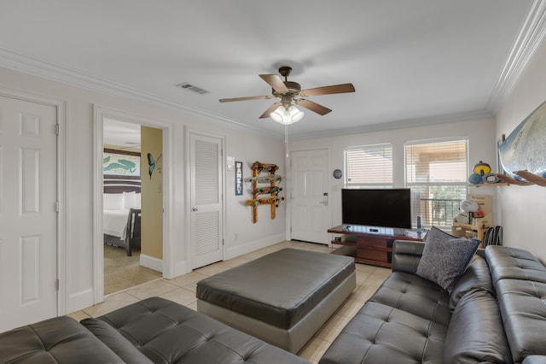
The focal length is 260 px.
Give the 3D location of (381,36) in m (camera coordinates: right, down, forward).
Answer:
(0.85, -1.14, 2.02)

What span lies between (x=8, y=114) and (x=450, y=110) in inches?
213

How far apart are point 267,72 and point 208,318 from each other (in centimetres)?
226

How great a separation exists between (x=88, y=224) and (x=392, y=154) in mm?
4816

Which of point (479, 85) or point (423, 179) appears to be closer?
point (479, 85)

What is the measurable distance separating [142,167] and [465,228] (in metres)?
5.12

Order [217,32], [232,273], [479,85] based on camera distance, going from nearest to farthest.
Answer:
[217,32] < [232,273] < [479,85]

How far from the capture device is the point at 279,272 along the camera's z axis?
2.50 metres

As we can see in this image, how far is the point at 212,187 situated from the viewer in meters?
4.34

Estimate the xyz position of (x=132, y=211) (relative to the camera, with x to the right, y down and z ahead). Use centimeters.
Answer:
(-268, 56, 493)

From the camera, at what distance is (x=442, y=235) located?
2328 mm

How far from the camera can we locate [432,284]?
7.24ft

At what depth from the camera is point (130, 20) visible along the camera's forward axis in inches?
71.7

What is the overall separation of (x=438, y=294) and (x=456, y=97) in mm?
2692

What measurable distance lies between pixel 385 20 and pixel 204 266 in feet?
12.9

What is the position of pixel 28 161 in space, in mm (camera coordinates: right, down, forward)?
(-2314, -190, 2441)

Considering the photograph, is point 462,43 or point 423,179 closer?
point 462,43

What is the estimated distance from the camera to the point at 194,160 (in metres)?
4.03

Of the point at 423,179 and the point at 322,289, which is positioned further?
the point at 423,179

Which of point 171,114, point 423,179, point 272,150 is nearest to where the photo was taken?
point 171,114

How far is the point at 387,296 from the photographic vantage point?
1995 millimetres

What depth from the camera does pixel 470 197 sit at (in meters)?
3.99

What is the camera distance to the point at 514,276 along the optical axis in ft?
4.64
